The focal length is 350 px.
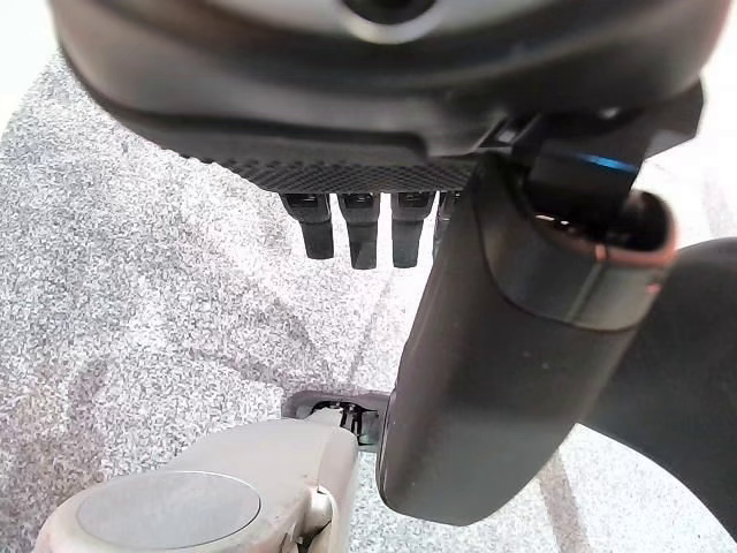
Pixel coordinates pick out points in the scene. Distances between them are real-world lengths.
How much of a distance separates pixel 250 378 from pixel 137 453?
13.9 centimetres

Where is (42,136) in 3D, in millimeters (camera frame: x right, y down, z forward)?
(-457, -212, 458)

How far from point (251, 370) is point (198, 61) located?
430 millimetres

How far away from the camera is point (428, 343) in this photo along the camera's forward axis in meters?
0.071

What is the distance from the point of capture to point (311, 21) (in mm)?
42

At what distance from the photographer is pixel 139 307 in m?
0.431

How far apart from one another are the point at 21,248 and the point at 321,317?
37.6 centimetres

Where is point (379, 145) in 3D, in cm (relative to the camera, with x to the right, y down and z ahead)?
(-0.1, -2.5, 5.8)

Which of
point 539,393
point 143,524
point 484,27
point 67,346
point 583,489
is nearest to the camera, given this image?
point 484,27

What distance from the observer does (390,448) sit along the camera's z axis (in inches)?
3.77

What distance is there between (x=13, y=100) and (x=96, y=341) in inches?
14.51

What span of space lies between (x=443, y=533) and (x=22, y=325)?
0.568 m

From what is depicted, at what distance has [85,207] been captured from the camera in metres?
0.446

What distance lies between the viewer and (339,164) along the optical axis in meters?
0.069

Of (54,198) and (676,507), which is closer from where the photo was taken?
(54,198)

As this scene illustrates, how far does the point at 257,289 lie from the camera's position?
457mm

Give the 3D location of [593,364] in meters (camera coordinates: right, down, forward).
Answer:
(0.035, 0.012, 0.060)

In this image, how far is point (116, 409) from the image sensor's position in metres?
0.400

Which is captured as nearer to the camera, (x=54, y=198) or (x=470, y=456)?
(x=470, y=456)

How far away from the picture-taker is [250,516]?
147 mm

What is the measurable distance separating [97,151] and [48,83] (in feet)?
0.447

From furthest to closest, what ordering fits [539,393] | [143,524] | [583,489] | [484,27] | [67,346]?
1. [583,489]
2. [67,346]
3. [143,524]
4. [539,393]
5. [484,27]

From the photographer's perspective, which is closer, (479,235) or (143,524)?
(479,235)
